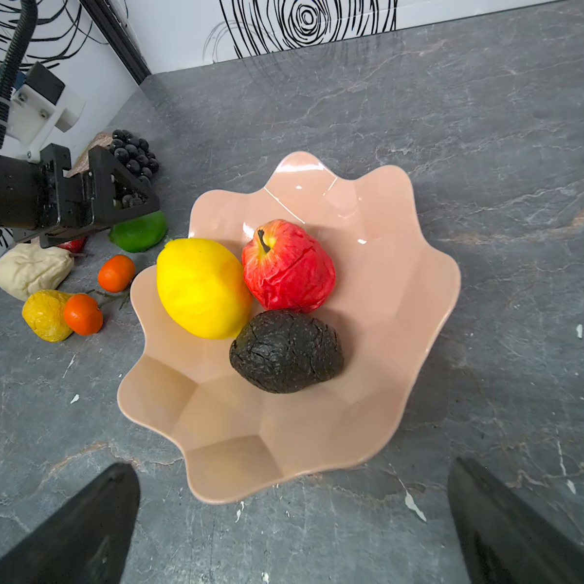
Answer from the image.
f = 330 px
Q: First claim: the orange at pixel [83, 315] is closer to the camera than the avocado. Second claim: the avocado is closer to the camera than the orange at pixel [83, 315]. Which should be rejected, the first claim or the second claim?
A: The first claim.
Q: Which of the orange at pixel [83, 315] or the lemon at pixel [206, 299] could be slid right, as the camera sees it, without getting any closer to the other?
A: The lemon.
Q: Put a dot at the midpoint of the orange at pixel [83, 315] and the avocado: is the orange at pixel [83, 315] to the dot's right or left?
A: Left.
